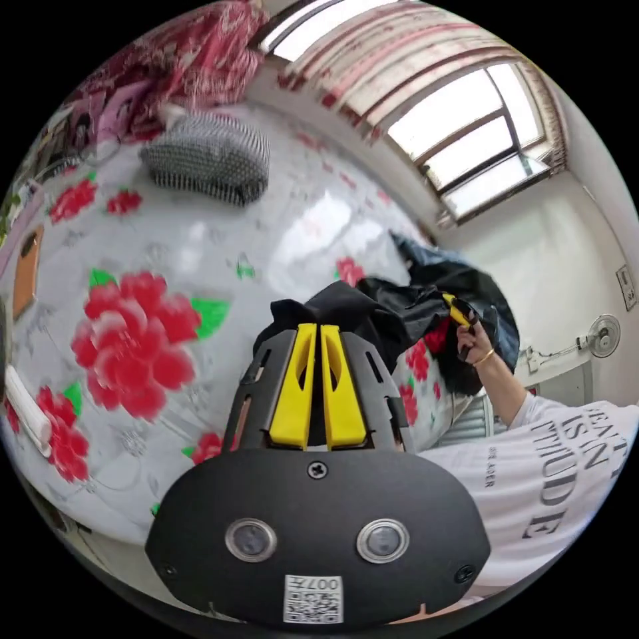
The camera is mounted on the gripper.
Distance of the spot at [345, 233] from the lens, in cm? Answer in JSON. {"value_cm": 63}
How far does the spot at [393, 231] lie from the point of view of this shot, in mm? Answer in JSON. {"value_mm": 955}
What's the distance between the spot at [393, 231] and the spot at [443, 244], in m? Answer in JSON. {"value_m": 1.75}
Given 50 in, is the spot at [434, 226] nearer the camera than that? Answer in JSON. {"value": false}
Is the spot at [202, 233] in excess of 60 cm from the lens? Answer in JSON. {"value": false}
